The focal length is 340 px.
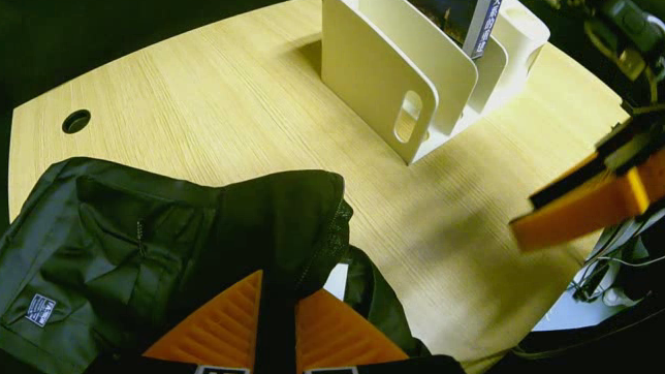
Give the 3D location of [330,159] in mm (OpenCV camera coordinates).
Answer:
(-2, -41, 436)

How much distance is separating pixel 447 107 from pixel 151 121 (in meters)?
0.441

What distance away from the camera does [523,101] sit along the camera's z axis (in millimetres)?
549

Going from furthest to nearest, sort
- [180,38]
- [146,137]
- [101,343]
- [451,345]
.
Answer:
[180,38] → [146,137] → [451,345] → [101,343]

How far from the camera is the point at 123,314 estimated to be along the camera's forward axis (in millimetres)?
248

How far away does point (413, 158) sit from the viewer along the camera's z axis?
0.433m

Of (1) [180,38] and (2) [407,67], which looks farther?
(1) [180,38]

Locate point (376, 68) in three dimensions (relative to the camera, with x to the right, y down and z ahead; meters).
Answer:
(0.059, -0.162, 0.383)

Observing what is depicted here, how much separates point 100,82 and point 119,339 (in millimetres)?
504

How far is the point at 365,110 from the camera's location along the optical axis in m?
0.461

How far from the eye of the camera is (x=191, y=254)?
29.2cm

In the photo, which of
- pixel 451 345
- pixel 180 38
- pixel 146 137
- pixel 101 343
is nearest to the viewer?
pixel 101 343

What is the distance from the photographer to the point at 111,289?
0.252m

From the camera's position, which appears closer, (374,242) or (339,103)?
(374,242)

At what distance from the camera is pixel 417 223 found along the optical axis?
403 mm

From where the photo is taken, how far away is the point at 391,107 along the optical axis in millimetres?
405

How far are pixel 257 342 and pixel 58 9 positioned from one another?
0.580m

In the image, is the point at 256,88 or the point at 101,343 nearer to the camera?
the point at 101,343

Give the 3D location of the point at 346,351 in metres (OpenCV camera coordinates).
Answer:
(0.007, 0.058, 0.091)

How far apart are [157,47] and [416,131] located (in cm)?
51.4

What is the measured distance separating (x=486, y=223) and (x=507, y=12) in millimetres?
395

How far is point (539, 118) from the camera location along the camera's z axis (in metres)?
0.532

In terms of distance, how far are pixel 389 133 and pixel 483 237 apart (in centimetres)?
20.4
